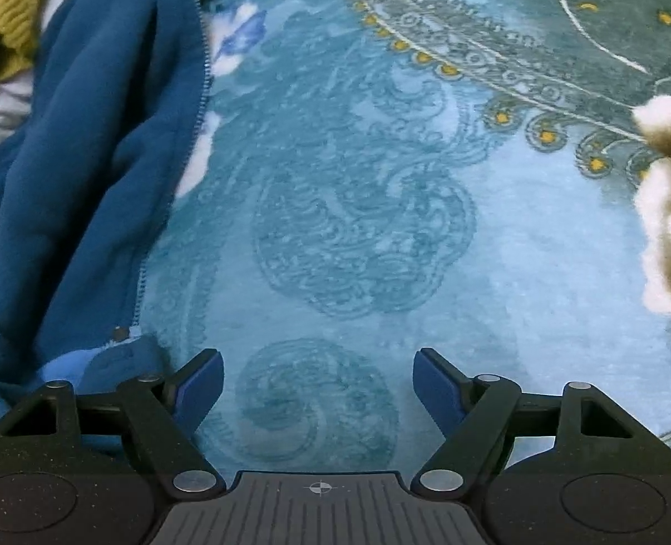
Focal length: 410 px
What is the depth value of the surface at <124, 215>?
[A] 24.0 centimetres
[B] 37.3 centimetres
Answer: [A] 24.0 centimetres
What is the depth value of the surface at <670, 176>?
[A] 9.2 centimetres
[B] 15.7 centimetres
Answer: [B] 15.7 centimetres
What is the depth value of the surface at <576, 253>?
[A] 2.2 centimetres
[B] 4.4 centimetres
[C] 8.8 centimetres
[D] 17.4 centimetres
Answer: [D] 17.4 centimetres
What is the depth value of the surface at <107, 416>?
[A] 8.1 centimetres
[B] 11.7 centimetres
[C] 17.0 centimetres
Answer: [A] 8.1 centimetres
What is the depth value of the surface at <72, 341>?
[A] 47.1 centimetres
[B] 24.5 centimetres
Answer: [B] 24.5 centimetres
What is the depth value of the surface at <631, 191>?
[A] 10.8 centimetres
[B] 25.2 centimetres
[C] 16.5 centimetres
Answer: [C] 16.5 centimetres
